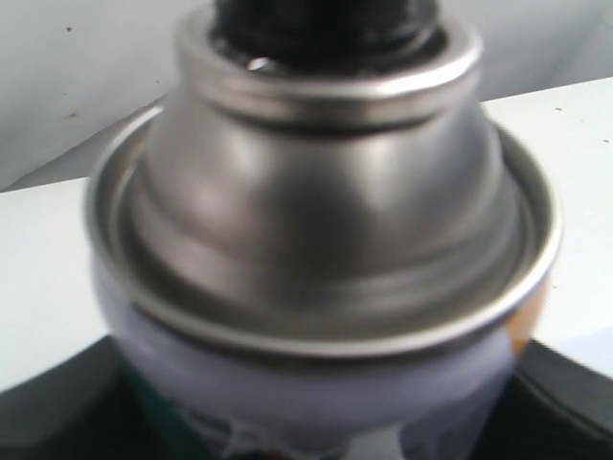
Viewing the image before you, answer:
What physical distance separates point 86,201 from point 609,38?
545mm

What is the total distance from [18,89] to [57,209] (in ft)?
0.376

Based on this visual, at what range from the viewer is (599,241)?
10.20 inches

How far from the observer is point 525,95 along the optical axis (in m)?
0.407

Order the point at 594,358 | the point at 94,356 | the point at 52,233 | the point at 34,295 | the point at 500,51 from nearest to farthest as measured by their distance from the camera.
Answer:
the point at 94,356 → the point at 594,358 → the point at 34,295 → the point at 52,233 → the point at 500,51

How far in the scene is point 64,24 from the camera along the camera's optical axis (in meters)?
0.329

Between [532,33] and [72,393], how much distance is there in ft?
1.706

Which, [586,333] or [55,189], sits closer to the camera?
[586,333]

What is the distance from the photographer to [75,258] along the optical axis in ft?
0.849

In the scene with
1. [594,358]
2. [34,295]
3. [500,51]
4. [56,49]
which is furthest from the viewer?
[500,51]

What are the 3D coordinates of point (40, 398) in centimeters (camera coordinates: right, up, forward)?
(-3.8, -2.7, 6.9)

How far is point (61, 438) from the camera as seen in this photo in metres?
0.061

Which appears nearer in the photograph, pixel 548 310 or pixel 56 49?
pixel 548 310

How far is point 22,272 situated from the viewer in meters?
0.251

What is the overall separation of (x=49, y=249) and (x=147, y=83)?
0.162 meters

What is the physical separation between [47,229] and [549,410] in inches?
11.09

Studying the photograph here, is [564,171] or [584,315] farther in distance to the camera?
[564,171]

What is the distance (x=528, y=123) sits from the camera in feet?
1.208

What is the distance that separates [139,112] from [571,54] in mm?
446

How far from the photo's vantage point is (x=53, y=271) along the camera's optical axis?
25.0 cm

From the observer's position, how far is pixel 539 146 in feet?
1.117

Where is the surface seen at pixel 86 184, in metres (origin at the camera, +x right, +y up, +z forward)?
(-0.142, 0.016, 0.308)

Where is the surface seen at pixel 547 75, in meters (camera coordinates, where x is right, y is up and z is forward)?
(0.263, 0.145, 0.516)
